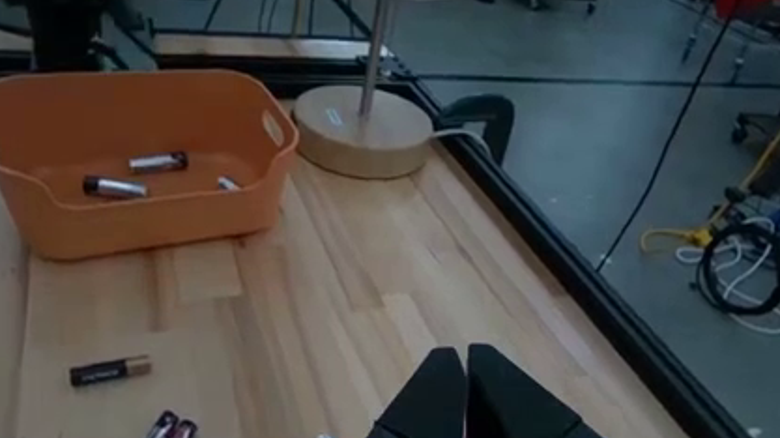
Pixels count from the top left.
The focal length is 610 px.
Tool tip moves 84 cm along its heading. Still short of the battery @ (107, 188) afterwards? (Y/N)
N

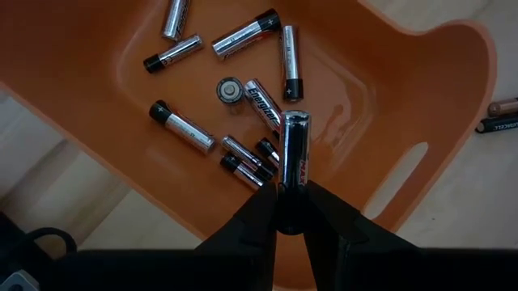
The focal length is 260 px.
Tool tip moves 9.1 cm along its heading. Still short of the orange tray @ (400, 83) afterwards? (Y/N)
N

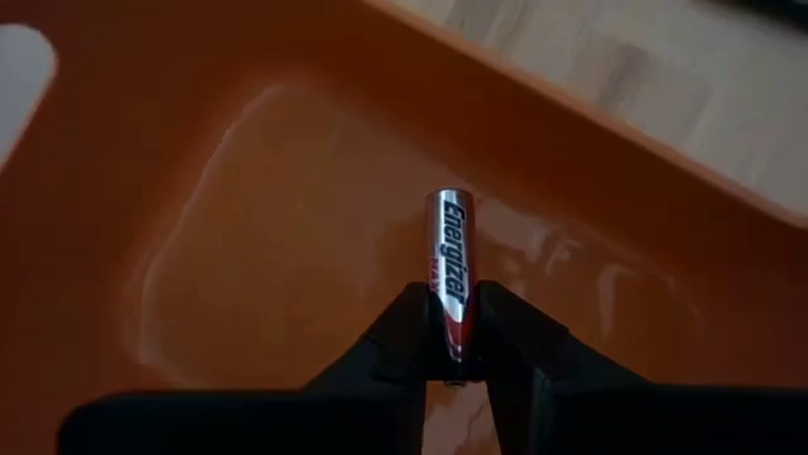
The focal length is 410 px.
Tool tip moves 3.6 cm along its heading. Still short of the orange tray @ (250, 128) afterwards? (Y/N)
Y

